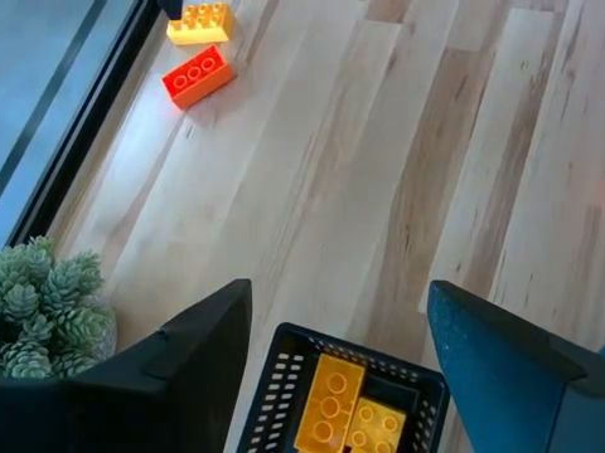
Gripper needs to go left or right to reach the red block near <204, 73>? Left.
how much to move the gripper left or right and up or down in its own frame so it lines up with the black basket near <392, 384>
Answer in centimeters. Right 4.7 cm, then down 14.5 cm.
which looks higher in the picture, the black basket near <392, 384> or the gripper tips The gripper tips.
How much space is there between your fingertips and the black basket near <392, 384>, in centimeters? 20.4 cm.
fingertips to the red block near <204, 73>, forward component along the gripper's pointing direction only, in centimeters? 33.1 cm.
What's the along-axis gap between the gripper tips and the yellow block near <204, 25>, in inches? 14.3 in.
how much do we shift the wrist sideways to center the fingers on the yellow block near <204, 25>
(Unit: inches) Left 4.7 in.
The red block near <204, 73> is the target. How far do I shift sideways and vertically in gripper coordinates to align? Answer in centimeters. Left 11.5 cm, then up 6.4 cm.
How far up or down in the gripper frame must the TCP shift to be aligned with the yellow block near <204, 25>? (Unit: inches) Up 4.4 in.
